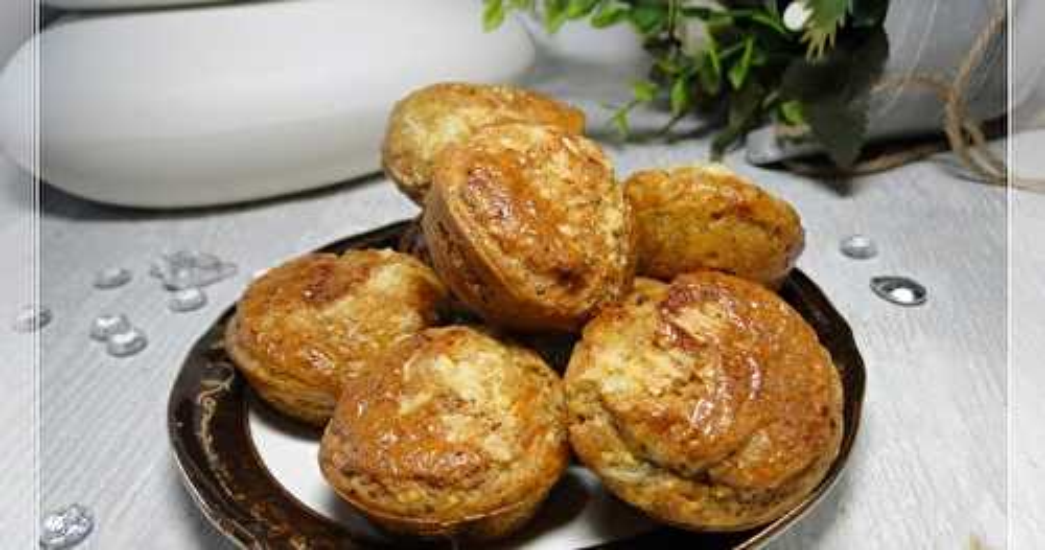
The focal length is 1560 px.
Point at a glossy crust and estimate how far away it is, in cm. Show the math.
Position in the image: (705, 402)
Edge pixels: (573, 356), (837, 450)
Size in pixels = √((837 - 573)² + (450 - 356)²) = 280 px
True size ≈ 6.9 cm
Distance from the camera = focal length × true size / size in pixels = 1560 × 6.9 / 280 = 38.4 cm
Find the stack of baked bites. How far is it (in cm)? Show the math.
Position in the image: (536, 277)
Edge pixels: (243, 298), (837, 373)
Size in pixels = √((837 - 243)² + (373 - 298)²) = 599 px
True size ≈ 15.3 cm
Distance from the camera = focal length × true size / size in pixels = 1560 × 15.3 / 599 = 39.8 cm
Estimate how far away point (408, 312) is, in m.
0.43
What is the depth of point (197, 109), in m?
0.58
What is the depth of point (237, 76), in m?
0.58
